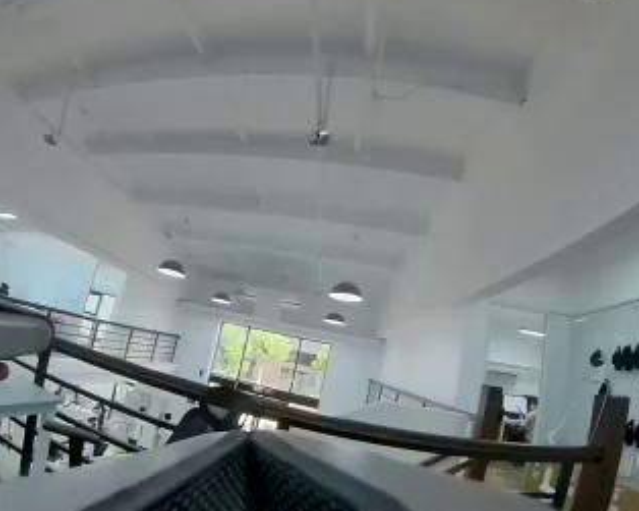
From point (430,66), how far is point (416,249) (m)? Approximately 3.51 metres
In this picture, how far from the camera is point (247,31) (m)? Approximately 2.24 metres
Point (255,141) — depth (m)? Approximately 3.77 metres
Tell me the distance from the viewpoint to point (416,249). Use m. Approximately 5.48 metres
